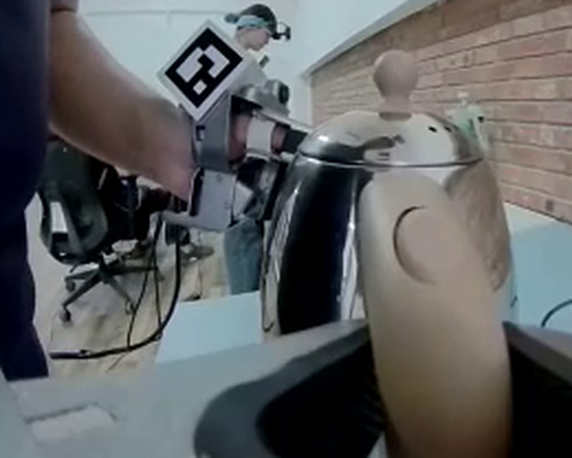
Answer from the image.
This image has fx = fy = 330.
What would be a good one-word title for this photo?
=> Kettle
How far away from the viewer does the spot at pixel (447,75) sit? Give it in metres. Return JSON.
=> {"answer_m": 0.944}
depth of the spot at pixel (447,23)
Give it in metres. Return JSON.
=> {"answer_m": 0.881}
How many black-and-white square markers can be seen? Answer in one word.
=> One
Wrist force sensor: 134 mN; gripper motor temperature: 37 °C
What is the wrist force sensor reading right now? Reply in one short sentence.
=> The wrist force sensor reads 134 mN.
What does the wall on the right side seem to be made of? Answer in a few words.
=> Reddish bricks
Tell me the distance from the camera to the spot at pixel (566,29). Give it in metres. Return JSON.
=> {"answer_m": 0.446}
